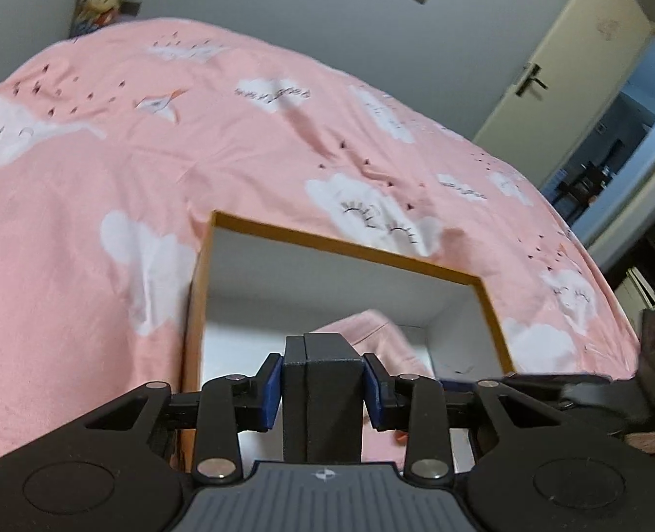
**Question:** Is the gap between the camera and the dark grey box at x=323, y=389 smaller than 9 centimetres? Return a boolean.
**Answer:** False

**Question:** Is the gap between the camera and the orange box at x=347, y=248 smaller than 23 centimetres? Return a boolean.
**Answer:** False

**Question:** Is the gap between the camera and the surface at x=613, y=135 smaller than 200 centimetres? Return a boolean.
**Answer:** False

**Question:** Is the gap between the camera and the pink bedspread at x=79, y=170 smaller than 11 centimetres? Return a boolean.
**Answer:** False

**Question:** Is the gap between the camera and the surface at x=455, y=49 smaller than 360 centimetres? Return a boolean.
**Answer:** True

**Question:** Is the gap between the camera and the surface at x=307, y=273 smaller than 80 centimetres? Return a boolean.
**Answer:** True

